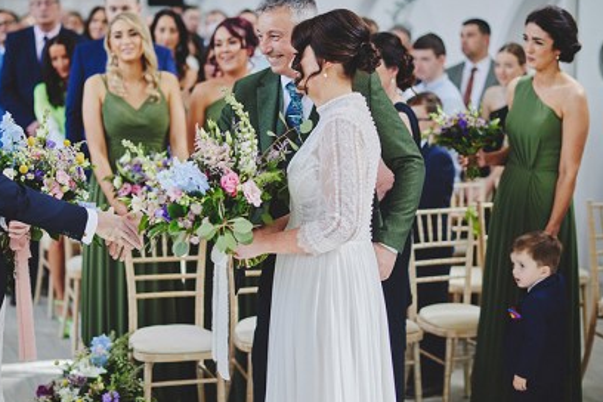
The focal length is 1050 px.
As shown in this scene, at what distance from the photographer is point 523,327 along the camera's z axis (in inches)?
186

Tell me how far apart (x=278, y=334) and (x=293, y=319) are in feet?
0.30

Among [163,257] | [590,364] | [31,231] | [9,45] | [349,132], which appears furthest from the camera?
[9,45]

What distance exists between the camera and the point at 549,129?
4.91 metres

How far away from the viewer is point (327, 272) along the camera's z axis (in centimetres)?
339

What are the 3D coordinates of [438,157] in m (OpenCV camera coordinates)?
(0.76, -0.24, 5.85)

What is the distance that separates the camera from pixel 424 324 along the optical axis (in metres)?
5.44

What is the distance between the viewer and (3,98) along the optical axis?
7904 mm

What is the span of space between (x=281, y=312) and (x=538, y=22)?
2.14 m

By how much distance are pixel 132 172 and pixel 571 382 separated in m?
2.44

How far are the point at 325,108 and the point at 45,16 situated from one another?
201 inches

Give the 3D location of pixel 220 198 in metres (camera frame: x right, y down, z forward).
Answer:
(-0.25, -0.01, 3.28)

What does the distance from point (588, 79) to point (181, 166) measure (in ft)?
18.6

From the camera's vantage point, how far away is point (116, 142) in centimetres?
537

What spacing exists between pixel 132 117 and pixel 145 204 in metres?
2.04

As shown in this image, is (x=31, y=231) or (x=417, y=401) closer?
(x=31, y=231)

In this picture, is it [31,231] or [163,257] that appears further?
[163,257]

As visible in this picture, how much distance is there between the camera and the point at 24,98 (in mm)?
7886

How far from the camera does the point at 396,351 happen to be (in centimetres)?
418

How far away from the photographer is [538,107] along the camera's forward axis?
492 cm

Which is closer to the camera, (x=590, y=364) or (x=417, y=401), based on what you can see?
(x=417, y=401)

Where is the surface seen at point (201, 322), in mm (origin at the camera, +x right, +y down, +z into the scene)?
(-495, 605, 5207)

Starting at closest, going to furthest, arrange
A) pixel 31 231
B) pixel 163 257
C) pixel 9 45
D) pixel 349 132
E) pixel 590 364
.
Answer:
pixel 349 132 → pixel 31 231 → pixel 163 257 → pixel 590 364 → pixel 9 45
